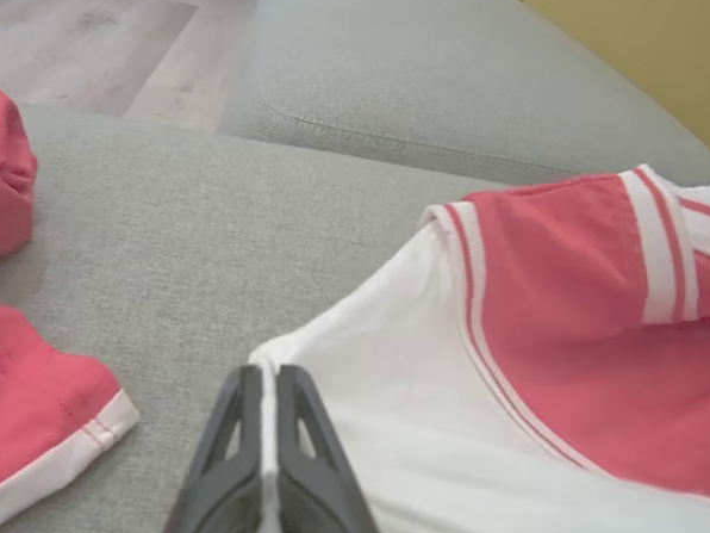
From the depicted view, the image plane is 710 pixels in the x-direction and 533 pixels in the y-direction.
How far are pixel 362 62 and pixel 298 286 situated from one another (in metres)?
0.456

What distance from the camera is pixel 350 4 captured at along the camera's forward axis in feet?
2.867

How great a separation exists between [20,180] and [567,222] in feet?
0.648

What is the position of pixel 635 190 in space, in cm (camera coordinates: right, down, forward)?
(9.1, -2.4, 20.8)

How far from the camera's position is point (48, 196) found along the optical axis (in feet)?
0.879

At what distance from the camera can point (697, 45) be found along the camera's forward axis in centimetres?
88.7

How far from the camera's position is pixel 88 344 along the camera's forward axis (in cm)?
19.3

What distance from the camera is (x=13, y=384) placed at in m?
0.160

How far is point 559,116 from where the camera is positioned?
0.648m

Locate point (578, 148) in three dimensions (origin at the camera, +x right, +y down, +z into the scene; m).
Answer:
(0.213, -0.112, 0.615)

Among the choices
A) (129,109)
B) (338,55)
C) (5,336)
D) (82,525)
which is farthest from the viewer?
(129,109)

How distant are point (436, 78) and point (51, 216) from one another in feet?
1.583

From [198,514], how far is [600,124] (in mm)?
675

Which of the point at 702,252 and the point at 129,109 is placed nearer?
the point at 702,252

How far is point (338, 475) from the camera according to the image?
77 mm

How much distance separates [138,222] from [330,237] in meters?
0.092

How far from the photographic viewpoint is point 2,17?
5.329 ft

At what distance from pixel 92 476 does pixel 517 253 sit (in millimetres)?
144

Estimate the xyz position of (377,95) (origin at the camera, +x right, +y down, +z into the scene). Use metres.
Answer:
(0.019, -0.163, 0.595)

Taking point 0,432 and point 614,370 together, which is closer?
point 0,432

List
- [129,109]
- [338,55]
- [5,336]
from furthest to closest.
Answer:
[129,109] → [338,55] → [5,336]

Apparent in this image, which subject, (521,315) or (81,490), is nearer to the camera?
(81,490)

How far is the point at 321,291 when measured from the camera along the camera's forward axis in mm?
250
